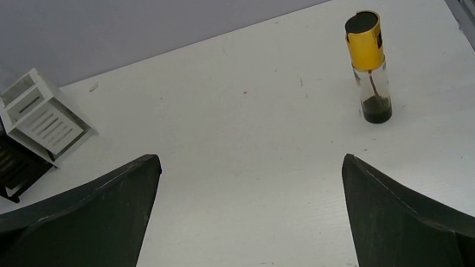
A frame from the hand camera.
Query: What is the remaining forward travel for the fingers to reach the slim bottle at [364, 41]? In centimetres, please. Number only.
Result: 24.2
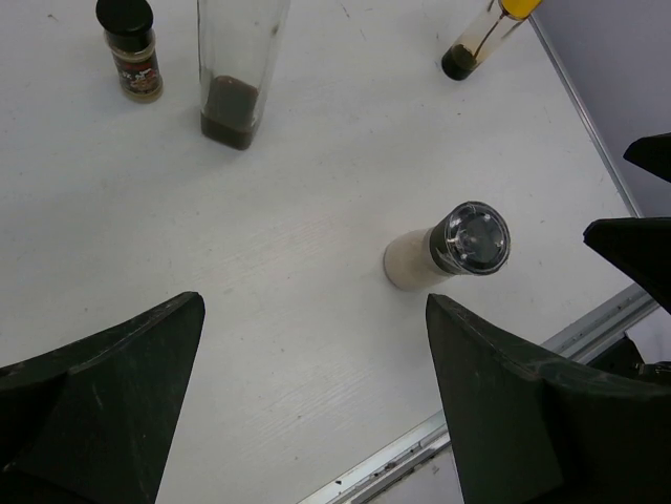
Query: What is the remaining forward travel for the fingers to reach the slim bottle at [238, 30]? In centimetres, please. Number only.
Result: 20.5
